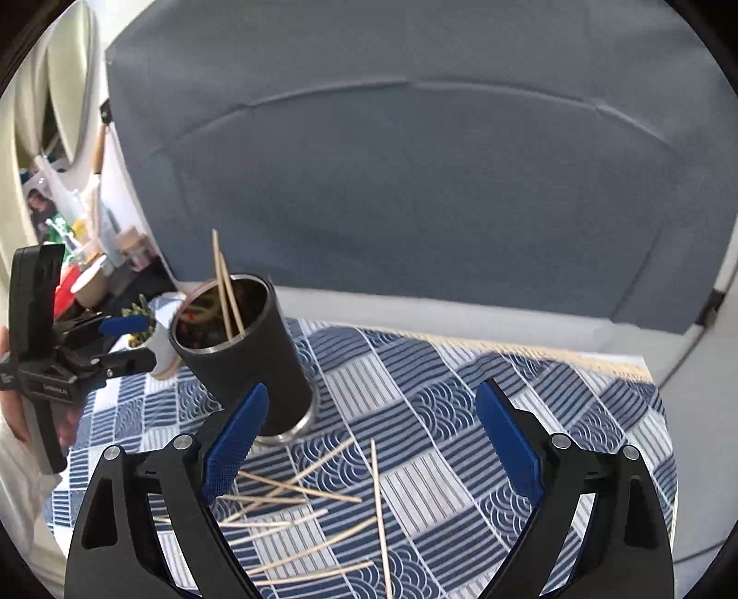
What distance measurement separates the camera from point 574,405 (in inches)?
10.70

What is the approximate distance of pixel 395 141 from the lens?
0.280m

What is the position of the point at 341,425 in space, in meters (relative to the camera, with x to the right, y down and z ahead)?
(-0.031, 0.135, 0.301)

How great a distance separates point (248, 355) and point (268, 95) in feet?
1.007

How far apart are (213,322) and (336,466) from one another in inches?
7.71

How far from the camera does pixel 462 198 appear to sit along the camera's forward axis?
308mm

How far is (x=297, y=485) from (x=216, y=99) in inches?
19.42

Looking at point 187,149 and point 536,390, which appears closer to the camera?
point 536,390

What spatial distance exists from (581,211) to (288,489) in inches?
18.32

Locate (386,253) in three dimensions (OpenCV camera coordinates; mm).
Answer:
(26, -74, 391)

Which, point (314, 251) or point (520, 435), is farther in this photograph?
point (314, 251)

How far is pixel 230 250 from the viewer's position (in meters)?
0.465

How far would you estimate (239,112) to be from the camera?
283 mm

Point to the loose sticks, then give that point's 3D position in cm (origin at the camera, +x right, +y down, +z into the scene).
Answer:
[289, 500], at (-8.1, 20.0, 23.5)

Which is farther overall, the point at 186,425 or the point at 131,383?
the point at 131,383

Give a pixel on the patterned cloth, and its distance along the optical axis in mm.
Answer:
[461,392], 314 mm

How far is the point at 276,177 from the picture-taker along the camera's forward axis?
346mm

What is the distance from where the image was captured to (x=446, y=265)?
0.379 meters

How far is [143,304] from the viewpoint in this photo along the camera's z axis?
1.087ft
